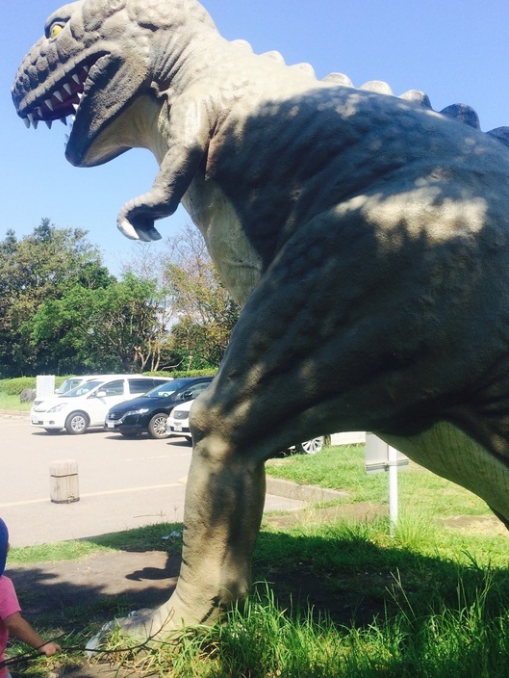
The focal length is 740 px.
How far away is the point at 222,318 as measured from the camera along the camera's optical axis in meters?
24.7

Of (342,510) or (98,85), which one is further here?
(342,510)

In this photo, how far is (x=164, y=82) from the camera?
3.66m

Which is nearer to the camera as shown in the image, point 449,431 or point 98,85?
point 449,431

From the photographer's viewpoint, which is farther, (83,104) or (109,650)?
(83,104)

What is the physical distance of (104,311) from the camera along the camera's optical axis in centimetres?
3489

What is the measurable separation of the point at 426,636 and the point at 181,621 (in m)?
1.01

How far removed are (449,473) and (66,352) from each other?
4086 centimetres

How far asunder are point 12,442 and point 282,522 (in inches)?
478

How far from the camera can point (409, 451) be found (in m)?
3.05

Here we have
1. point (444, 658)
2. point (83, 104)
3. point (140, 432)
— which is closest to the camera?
point (444, 658)

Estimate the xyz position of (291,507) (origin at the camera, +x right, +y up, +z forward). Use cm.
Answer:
(42, -194, 861)

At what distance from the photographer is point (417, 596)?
3.82m

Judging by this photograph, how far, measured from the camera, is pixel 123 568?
16.4ft

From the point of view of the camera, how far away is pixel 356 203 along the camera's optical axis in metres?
2.77

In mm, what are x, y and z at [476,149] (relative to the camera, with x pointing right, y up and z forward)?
(871, 742, 2880)

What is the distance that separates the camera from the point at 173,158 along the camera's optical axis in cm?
319

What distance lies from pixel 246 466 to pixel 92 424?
17.5 metres

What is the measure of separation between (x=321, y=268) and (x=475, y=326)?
0.60m

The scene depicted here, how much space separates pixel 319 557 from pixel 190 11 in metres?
3.46

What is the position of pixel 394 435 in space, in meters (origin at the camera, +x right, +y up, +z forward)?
(0.57, -0.39, 3.01)

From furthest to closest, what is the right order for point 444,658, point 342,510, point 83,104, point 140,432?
point 140,432 → point 342,510 → point 83,104 → point 444,658

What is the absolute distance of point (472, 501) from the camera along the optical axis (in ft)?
26.0
